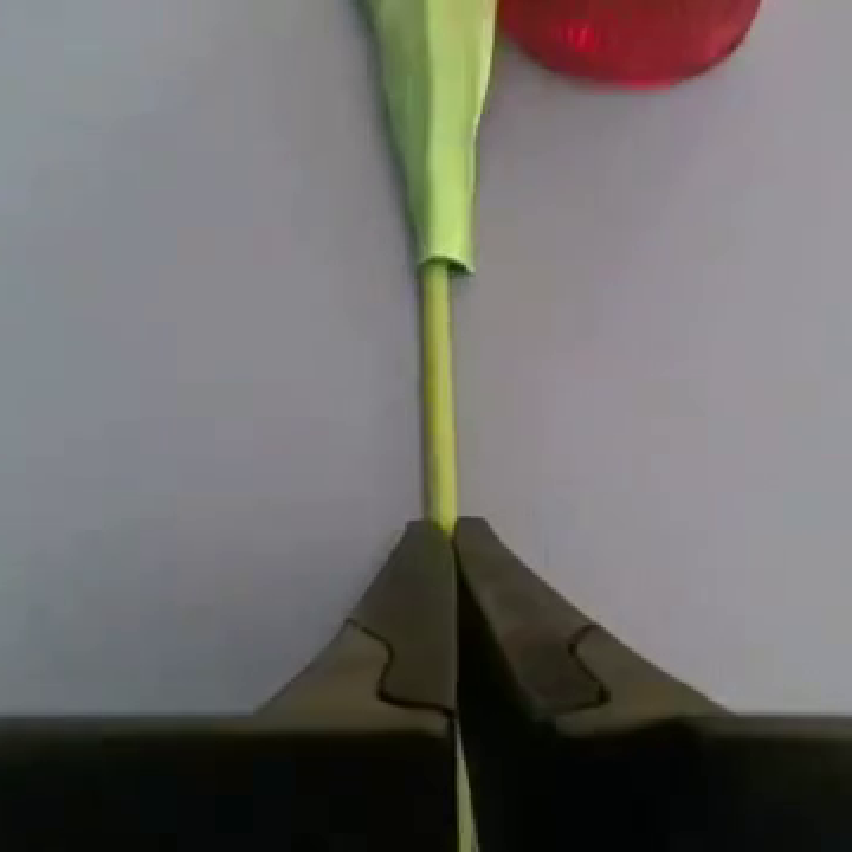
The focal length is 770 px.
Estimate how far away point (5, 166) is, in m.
0.142
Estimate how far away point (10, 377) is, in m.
0.125
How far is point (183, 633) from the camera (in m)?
0.108
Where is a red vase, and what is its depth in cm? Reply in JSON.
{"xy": [633, 43], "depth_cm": 13.7}
